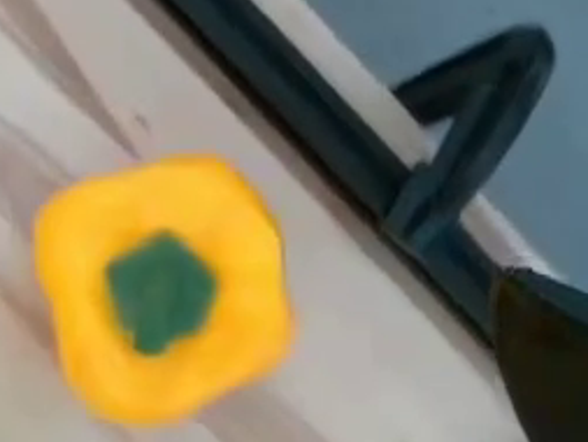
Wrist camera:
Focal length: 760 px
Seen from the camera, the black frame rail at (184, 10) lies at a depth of 10.7 in.
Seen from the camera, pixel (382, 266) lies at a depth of 11.8 in.
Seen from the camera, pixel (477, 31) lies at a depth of 54.2 in.
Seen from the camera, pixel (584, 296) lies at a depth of 4.0 in.
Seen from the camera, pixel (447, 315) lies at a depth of 12.0 in.
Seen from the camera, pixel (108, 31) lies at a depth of 10.5 in.
